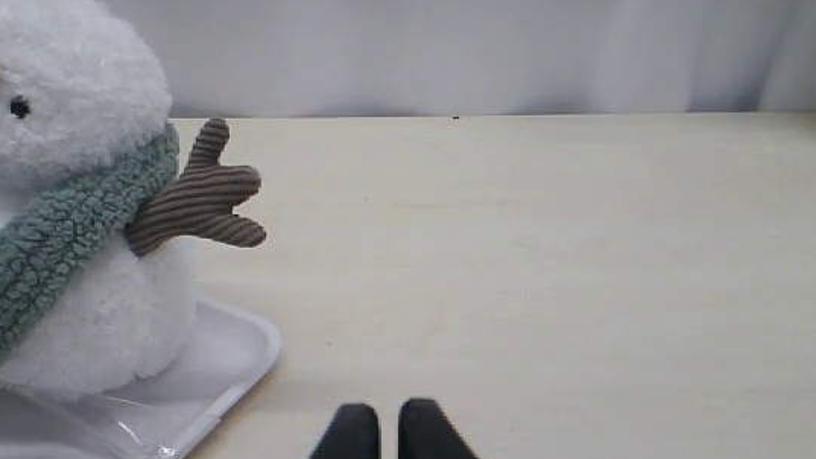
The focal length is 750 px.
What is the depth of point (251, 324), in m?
0.432
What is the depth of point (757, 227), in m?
0.555
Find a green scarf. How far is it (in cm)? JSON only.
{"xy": [32, 259], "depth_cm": 30.3}
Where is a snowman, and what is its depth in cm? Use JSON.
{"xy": [46, 91], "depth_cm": 31.4}
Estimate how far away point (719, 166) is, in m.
0.640
